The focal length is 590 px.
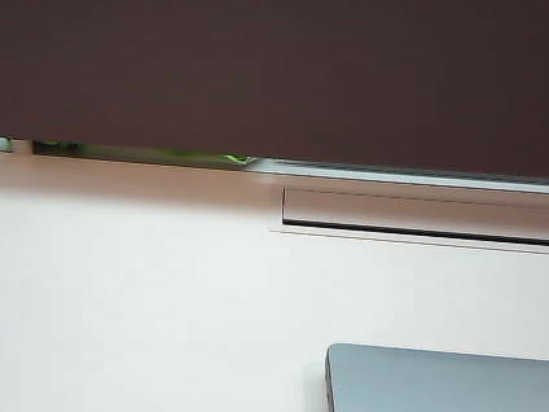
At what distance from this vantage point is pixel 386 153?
26.68 inches

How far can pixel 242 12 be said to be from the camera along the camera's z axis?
613 mm

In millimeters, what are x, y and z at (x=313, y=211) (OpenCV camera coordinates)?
(40, 6, 606)

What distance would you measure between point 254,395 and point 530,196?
46.6 cm

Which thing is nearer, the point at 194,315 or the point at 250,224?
the point at 194,315

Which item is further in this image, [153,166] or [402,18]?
[153,166]

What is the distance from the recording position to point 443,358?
1.216 feet

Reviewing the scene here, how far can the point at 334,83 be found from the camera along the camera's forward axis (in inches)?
25.31

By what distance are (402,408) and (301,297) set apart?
14.8 cm

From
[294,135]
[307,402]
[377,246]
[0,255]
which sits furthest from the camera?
[294,135]

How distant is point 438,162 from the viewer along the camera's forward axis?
68.0 centimetres

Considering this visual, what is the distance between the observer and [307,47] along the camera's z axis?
62.6cm

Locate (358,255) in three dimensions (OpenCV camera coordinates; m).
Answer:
(0.074, 0.045, 0.528)

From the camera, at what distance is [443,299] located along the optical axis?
1.547ft

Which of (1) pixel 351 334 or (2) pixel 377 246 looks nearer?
(1) pixel 351 334

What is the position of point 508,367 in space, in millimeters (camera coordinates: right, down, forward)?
(143, 100, 368)

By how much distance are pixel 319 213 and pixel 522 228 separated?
20.3 cm

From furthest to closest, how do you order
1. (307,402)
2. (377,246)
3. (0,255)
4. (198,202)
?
(198,202), (377,246), (0,255), (307,402)

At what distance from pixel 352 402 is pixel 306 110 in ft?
1.30

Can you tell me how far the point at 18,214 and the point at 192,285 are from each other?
0.21 metres

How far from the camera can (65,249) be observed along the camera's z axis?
0.49 meters

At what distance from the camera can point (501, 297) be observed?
1.585 feet

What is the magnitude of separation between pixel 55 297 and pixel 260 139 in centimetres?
32.2
